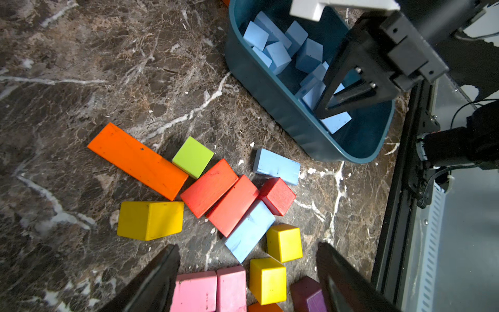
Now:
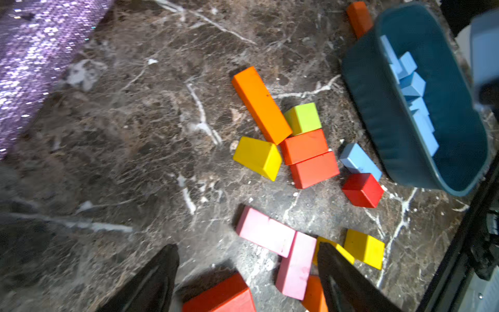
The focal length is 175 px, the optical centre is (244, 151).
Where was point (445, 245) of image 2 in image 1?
[386, 192]
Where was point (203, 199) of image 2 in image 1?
[91, 302]
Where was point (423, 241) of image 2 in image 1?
[364, 200]
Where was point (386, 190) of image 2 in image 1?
[315, 171]
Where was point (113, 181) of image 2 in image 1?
out of view
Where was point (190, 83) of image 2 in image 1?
[22, 173]
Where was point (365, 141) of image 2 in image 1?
[279, 132]
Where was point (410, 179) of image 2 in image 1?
[328, 157]
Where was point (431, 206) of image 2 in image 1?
hidden
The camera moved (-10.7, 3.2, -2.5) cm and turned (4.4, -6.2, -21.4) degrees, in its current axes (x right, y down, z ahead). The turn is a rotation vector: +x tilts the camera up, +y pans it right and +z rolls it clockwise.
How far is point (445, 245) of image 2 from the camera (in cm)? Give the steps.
Match in image 1: (386, 192)
Lens distortion: small, but non-square pixels can throw off triangulation
Depth by eye ≈ 29.7 cm
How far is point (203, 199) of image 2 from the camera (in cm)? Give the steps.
Match in image 1: (91, 302)
Lens distortion: small, but non-square pixels can throw off triangulation
Depth by eye ≈ 18.0 cm
